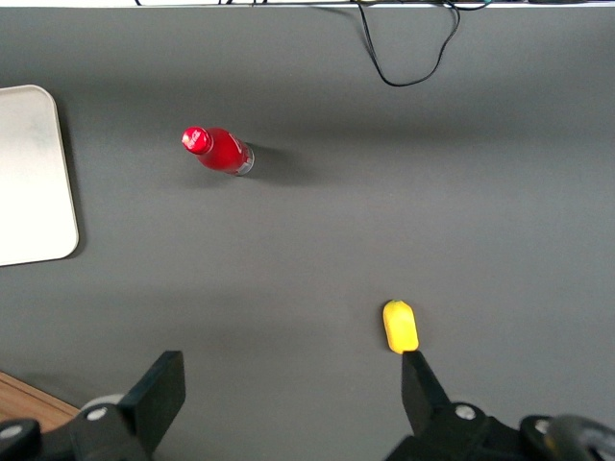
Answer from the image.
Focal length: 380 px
Which sits closer to the camera, point column 405, row 444 or point column 382, row 167, in this frame?
Answer:
point column 405, row 444
depth of point column 432, row 100
Give it in cm.
Answer:
58.7 centimetres
From point column 287, row 354, how far is point column 146, row 150 (cm)?
Answer:
39.9 centimetres
Could you estimate how far point column 282, row 434 is from the camera (cm)?
Answer:
64.8 centimetres
quick q: point column 245, row 427 under 30 centimetres from the cam? Write 1 for yes and 0 for no.
Answer:
0
If I drew a straight line from point column 245, row 427 to point column 405, row 444, how long would it be (cm)?
Answer:
64.4 centimetres
How far apart, point to point, are point column 382, row 167 and point column 282, row 434 (cm)?
Answer:
47.6 centimetres
